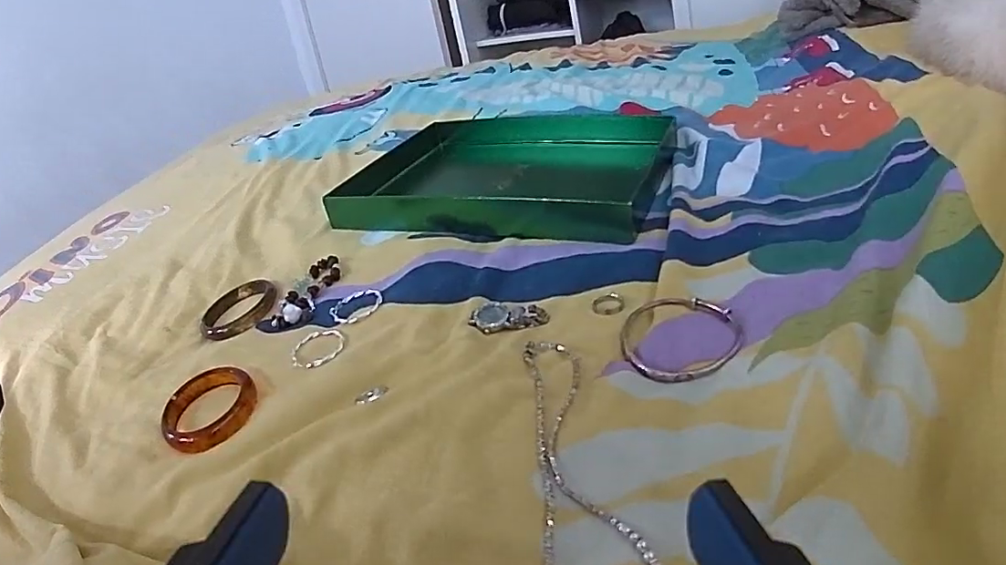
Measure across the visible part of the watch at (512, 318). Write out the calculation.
Physical size ~ 5.2 cm
Edges: (470, 318), (548, 318)
Size in the image = 548 - 470 = 78 px
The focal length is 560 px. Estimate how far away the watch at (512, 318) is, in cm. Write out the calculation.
Depth = focal length * physical size / size in the image = 560 * 5.2 / 78 = 37.3 cm
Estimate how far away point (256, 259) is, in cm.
53.0
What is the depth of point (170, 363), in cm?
41.1
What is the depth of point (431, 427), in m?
0.289
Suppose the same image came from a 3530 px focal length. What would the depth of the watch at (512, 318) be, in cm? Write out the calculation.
Depth = focal length * physical size / size in the image = 3530 * 5.2 / 78 = 235.3 cm
